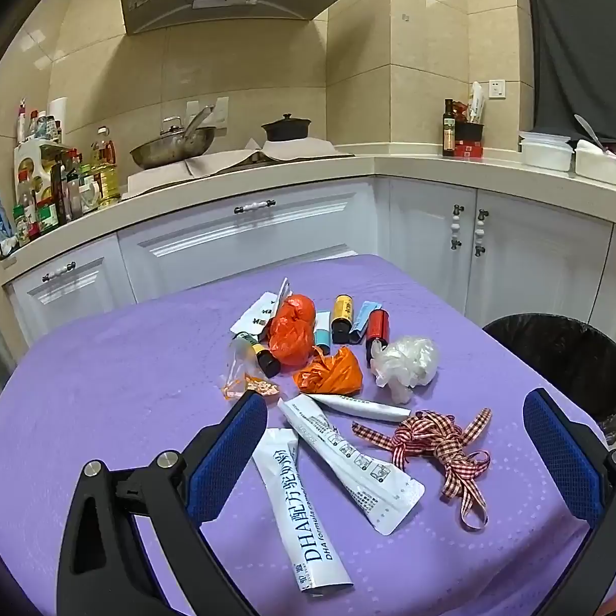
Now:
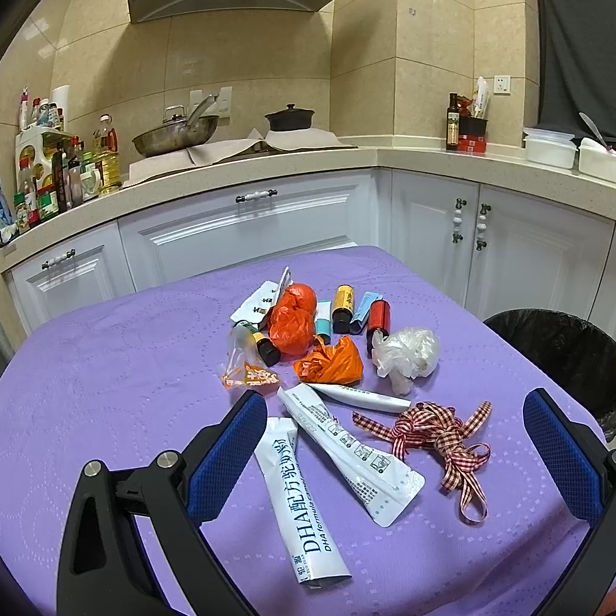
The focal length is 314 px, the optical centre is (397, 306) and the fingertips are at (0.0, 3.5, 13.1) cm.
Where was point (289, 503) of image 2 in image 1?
[290, 512]
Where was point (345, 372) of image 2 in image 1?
[344, 382]
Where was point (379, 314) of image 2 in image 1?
[378, 323]
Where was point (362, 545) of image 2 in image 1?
[363, 553]
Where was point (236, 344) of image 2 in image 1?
[236, 356]
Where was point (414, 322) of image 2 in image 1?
[413, 331]
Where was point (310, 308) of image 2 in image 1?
[308, 319]
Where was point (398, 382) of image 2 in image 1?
[397, 391]
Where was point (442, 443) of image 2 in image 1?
[442, 451]
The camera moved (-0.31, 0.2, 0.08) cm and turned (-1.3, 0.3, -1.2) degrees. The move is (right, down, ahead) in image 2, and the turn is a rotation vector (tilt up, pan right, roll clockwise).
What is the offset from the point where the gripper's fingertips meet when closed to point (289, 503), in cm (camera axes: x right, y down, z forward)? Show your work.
Same point in image 1: (290, 512)
Lens distortion: too large to triangulate
Depth ≈ 14.4 cm
Right of the camera ≈ -6.1 cm
Down from the camera ≈ 11.1 cm
From the fingertips = (right, down, depth) - fingertips = (-6.1, 11.1, 14.4) - (0.0, 3.5, 13.1) = (-6.1, 7.6, 1.3) cm
Between the fingers? no
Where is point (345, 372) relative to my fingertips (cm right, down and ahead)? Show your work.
Same point in image 1: (344, 382)
Lens distortion: small
With the camera's turn undone = (344, 382) rotated by (1.3, -0.3, 1.2) degrees = (341, 373)
Disparity in x = 341 - 345 = -4 px, too small to triangulate
Depth ≈ 25.9 cm
Right of the camera ≈ -4.4 cm
Down from the camera ≈ 5.6 cm
From the fingertips = (right, down, depth) - fingertips = (-4.4, 5.6, 25.9) - (0.0, 3.5, 13.1) = (-4.4, 2.1, 12.8) cm
Between the fingers? no
